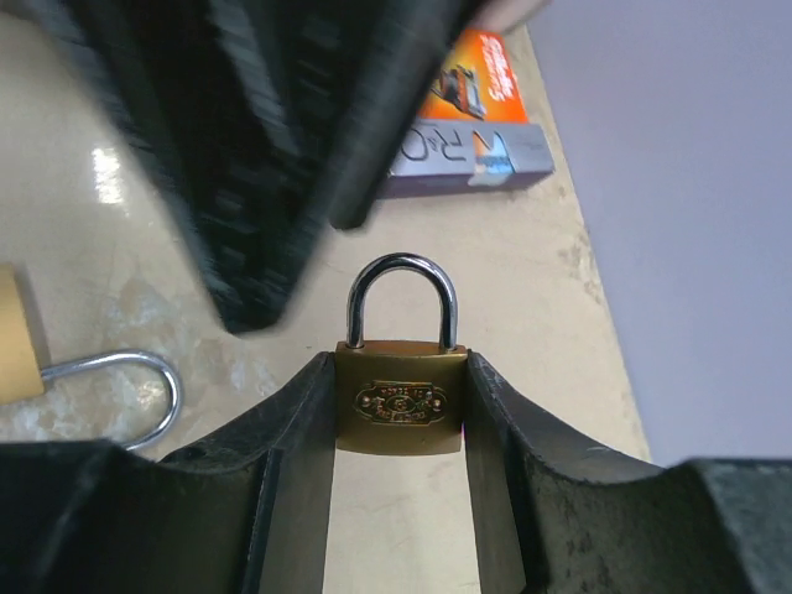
Estimate the actual length of the brass padlock. 2.2 inches
How much is the width of the brass padlock? 1.4 inches
distance camera the brass padlock 5.2 inches
If I'm looking through this camera, how far away is the steel shackle located at (413, 262)? 5.1 inches
